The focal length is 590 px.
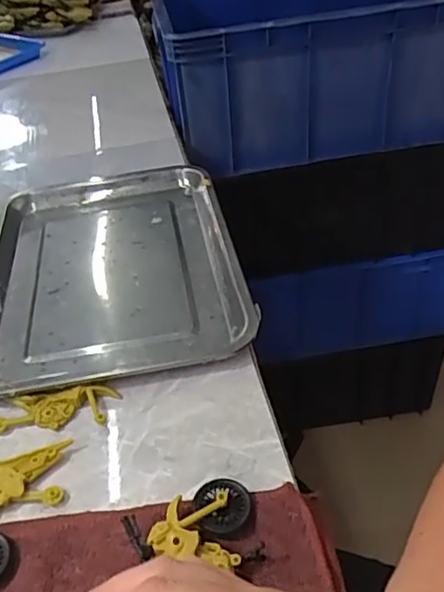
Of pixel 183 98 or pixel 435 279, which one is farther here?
pixel 435 279

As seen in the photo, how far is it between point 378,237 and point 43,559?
3.985ft

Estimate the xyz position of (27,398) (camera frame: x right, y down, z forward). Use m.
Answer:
(-0.159, 0.083, 0.482)

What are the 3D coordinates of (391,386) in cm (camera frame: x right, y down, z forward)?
(38.8, 20.8, 138.8)

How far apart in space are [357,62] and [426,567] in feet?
2.48

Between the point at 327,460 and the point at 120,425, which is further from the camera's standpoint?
the point at 327,460

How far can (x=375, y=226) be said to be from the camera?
141.4cm

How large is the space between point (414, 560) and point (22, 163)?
77.2 cm

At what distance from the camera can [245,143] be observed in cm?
93.0

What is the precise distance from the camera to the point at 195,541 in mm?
362

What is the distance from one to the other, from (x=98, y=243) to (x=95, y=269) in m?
0.04

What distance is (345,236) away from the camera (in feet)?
4.69

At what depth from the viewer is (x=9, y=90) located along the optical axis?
113.5 cm

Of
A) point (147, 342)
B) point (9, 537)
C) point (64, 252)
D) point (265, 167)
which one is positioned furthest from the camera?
point (265, 167)

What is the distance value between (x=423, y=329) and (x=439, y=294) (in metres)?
0.10

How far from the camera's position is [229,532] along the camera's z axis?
0.38m

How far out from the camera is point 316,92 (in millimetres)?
902

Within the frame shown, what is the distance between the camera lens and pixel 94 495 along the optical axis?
0.42 metres

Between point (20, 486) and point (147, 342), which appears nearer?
point (20, 486)

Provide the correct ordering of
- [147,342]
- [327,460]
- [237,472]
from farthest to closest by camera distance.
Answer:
[327,460], [147,342], [237,472]

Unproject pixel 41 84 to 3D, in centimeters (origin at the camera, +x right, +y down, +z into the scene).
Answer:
(-35.9, -42.1, 114.3)

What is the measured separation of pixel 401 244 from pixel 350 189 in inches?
10.10

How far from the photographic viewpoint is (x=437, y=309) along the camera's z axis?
1.25 meters
